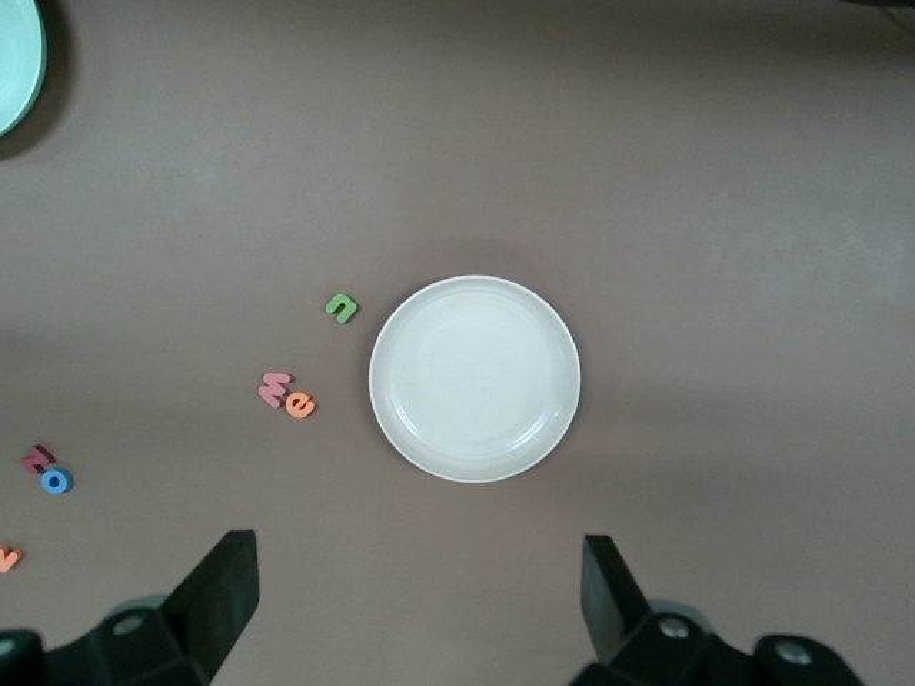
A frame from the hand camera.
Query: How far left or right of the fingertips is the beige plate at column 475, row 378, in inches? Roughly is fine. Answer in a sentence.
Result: Laterally, the beige plate at column 475, row 378 lies away from the gripper tips by 1 inch to the right.
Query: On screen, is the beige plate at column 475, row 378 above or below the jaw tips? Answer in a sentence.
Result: The beige plate at column 475, row 378 appears above the jaw tips in the photo.
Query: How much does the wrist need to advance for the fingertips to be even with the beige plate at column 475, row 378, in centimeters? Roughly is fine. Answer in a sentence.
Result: Depth-wise, along the approach, the beige plate at column 475, row 378 lies in front of the fingers by 37 centimeters.
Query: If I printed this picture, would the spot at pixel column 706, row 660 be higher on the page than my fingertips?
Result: No.
